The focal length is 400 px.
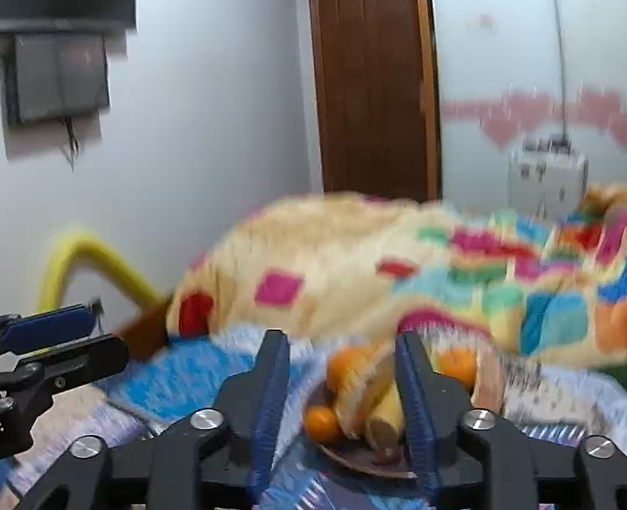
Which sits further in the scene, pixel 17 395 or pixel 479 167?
pixel 479 167

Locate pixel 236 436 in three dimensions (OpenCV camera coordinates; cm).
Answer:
(-1.6, 3.8, 7.7)

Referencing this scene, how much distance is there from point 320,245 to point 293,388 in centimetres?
49.6

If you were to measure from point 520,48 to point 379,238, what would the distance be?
1522mm

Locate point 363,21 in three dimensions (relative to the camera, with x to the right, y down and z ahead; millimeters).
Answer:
(334, -1651, 2513)

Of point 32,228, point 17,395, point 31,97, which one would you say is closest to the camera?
point 17,395

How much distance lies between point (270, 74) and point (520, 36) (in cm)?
155.2

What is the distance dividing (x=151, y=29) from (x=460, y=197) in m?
1.778

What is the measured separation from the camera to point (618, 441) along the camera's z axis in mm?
386

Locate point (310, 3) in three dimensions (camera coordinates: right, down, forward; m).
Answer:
(-0.048, -1.878, 2.613)

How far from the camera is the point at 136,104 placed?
1.472 m

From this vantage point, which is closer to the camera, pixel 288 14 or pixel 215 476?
pixel 215 476

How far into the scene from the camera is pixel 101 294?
55.06 inches

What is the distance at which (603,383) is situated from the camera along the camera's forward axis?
0.460 meters

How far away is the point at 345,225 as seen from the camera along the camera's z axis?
1016mm

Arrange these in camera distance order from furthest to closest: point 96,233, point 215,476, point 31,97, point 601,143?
point 601,143, point 96,233, point 31,97, point 215,476

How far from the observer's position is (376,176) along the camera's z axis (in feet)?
9.441

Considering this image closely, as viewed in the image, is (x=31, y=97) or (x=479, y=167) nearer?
(x=31, y=97)

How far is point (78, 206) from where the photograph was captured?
1.276m

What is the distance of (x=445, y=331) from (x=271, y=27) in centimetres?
248.2

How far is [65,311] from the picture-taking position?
0.189 m

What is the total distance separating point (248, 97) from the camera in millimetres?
2237

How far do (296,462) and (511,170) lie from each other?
5.526ft
